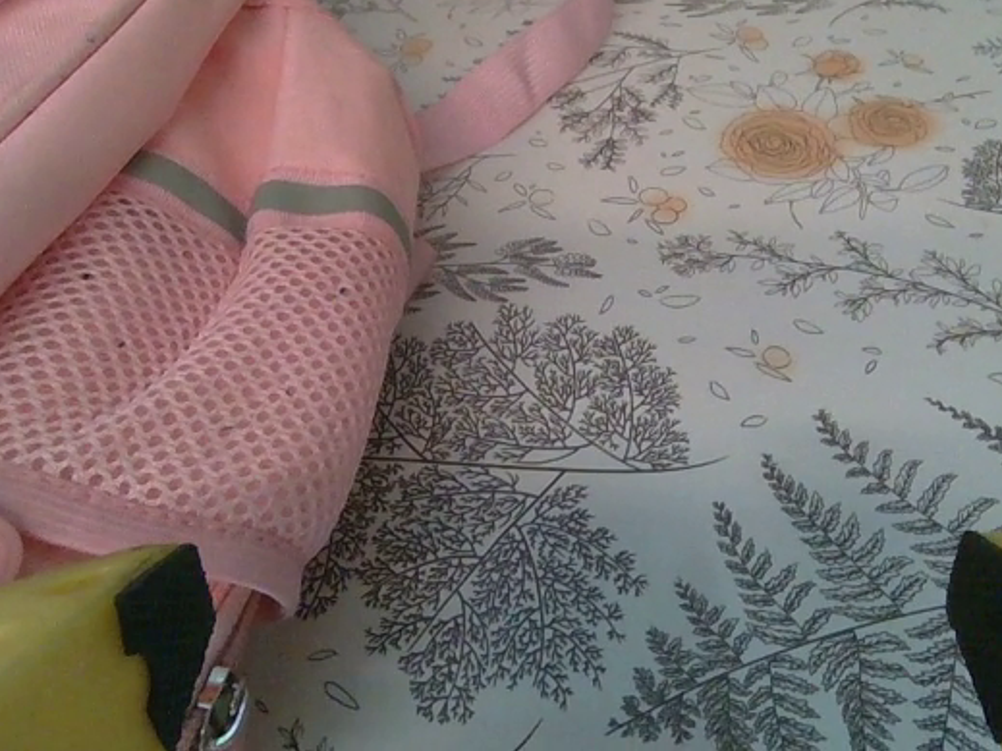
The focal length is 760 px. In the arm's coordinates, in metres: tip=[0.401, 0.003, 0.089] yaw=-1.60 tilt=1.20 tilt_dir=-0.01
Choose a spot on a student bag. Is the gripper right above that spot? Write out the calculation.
Student bag: at (178, 309)
Spot straight below the gripper: (598, 729)
Gap right in the picture: about -0.082 m
Gap up in the picture: about 0.068 m
Picture right, in the arm's axes = (cos(yaw), sin(yaw)) = (cos(-1.60), sin(-1.60)) = (-0.029, -1.000)
Picture up, in the arm's axes = (-sin(yaw), cos(yaw)) = (1.000, -0.029)
Move = gap right * picture right + gap up * picture up = -0.082 * (-0.029, -1.000) + 0.068 * (1.000, -0.029) = (0.070, 0.080) m
New position = tip + move = (0.401, 0.003) + (0.070, 0.080) = (0.471, 0.083) m
Distance to move = sqrt(0.070^2 + 0.080^2) = 0.106 m
Lined up (within 0.02 m)? 0.106 >= 0.02, so no
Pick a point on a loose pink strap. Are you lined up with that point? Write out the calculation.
Loose pink strap: at (516, 68)
Spot straight below the gripper: (598, 729)
Gap right in the picture: about -0.020 m
Gap up in the picture: about 0.212 m
Picture right, in the arm's axes = (cos(yaw), sin(yaw)) = (cos(-1.60), sin(-1.60)) = (-0.029, -1.000)
Picture up, in the arm's axes = (-sin(yaw), cos(yaw)) = (1.000, -0.029)
Move = gap right * picture right + gap up * picture up = -0.020 * (-0.029, -1.000) + 0.212 * (1.000, -0.029) = (0.213, 0.014) m
New position = tip + move = (0.401, 0.003) + (0.213, 0.014) = (0.614, 0.017) m
Distance to move = sqrt(0.213^2 + 0.014^2) = 0.213 m
Lined up (within 0.02 m)? 0.213 >= 0.02, so no
